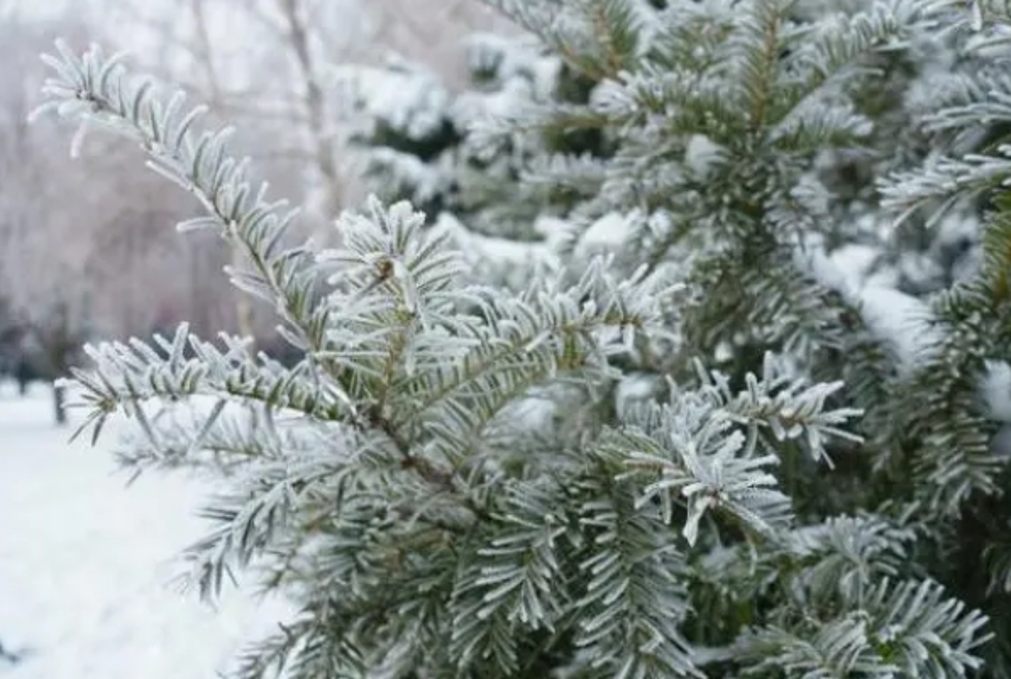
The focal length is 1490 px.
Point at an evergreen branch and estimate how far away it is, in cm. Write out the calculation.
Location: (197, 175)
Edge pixels: (58, 43), (325, 324)
Size in the image = √((325 − 58)² + (324 − 43)²) = 388 px
Physical size ≈ 20.0 cm
Distance = focal length × physical size / size in the image = 1490 × 20.0 / 388 = 76.8 cm
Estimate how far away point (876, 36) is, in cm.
98.8
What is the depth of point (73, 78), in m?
0.755
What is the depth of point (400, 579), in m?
0.900
